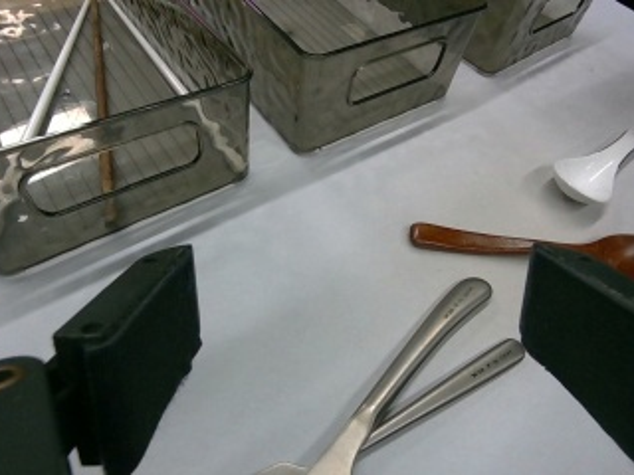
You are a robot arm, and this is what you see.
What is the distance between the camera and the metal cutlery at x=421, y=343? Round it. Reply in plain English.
From the viewpoint of this photo, the metal cutlery at x=421, y=343 is 22 cm away.
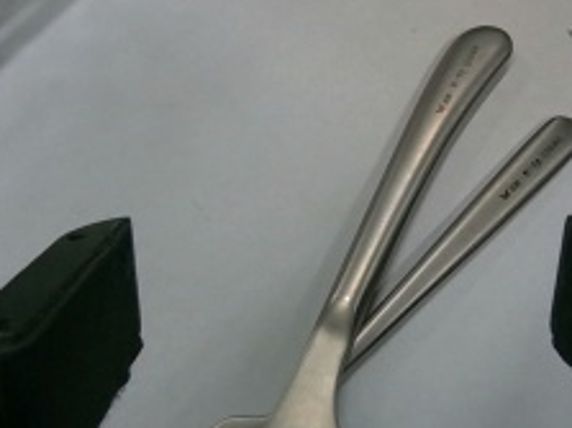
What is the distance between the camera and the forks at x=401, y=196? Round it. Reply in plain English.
From the viewpoint of this photo, the forks at x=401, y=196 is 17 cm away.
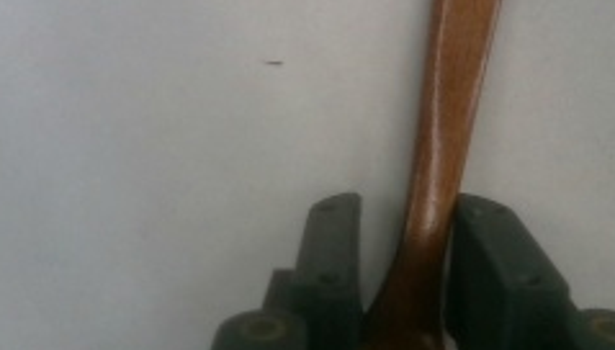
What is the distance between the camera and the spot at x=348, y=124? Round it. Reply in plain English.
From the viewpoint of this photo, the spot at x=348, y=124 is 11 cm away.
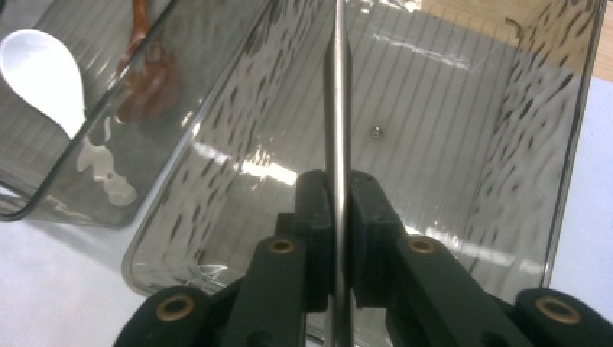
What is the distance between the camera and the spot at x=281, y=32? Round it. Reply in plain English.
From the viewpoint of this photo, the spot at x=281, y=32 is 18 cm away.
